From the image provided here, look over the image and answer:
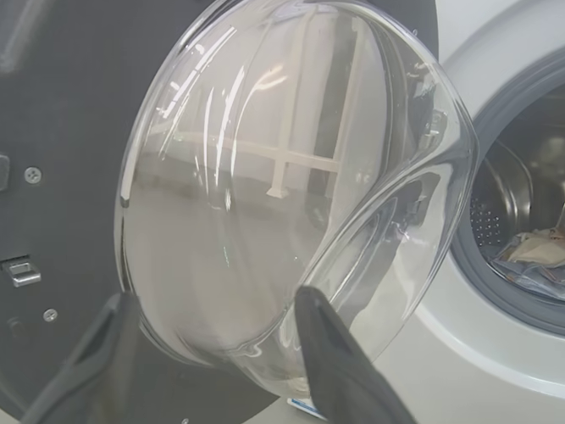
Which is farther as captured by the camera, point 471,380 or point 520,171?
point 520,171

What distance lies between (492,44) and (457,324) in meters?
0.34

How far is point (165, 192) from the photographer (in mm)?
208

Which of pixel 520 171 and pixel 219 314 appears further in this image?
pixel 520 171

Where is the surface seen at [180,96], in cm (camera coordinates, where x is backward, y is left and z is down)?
(-20.2, 5.1, -5.7)

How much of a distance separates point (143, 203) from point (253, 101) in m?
0.08

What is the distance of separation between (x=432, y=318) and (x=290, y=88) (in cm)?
44.4

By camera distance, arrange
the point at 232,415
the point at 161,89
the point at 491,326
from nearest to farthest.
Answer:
the point at 161,89, the point at 232,415, the point at 491,326

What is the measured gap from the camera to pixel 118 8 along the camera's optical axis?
169 millimetres

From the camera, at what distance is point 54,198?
168 millimetres

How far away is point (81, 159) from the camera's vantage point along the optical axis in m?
0.17

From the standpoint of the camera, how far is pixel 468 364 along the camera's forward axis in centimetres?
55.5

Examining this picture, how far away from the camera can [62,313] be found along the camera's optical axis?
0.18 metres

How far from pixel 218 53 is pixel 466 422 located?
58.9 centimetres

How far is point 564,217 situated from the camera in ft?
2.53

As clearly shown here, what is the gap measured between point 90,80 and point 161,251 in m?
0.09

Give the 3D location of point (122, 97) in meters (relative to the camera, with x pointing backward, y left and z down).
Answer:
(-0.182, 0.073, -0.052)

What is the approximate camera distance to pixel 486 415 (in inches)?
22.30

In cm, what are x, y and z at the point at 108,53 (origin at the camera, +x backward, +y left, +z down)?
(-17.1, 7.5, -6.9)

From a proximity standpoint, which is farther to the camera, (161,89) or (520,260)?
(520,260)

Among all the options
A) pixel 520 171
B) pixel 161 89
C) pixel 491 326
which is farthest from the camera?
pixel 520 171

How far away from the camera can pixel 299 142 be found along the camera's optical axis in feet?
0.76

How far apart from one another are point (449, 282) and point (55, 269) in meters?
0.49
